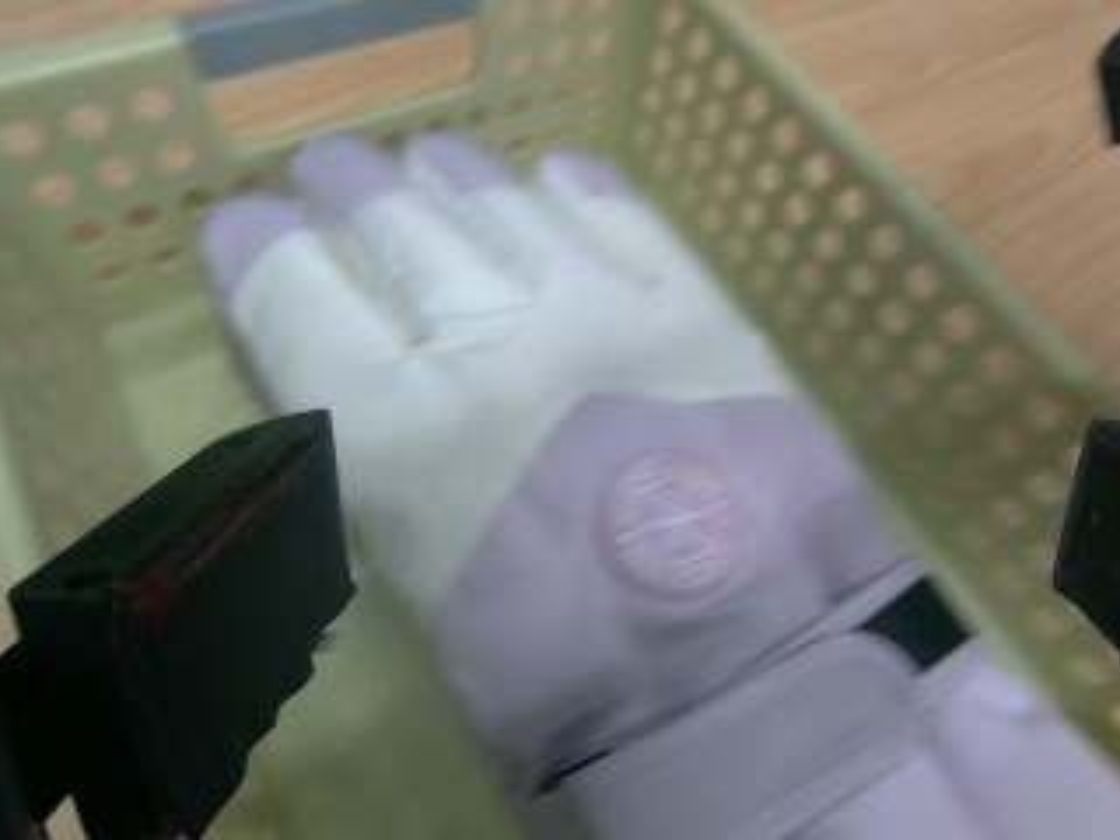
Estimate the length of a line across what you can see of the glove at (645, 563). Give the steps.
Physical span ≈ 10.3 cm
Edge pixels: (463, 716), (820, 418)
Span in the image = √((820 - 463)² + (716 - 418)²) = 465 px
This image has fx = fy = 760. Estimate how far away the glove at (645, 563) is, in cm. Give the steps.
Distance = focal length · physical span / span in the image = 760 · 10.3 / 465 = 16.8 cm
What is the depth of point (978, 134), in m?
0.348
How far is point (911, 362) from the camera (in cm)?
21.6
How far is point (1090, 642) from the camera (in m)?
0.199
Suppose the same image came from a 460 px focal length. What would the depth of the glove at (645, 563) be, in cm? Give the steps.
Distance = focal length · physical span / span in the image = 460 · 10.3 / 465 = 10.2 cm
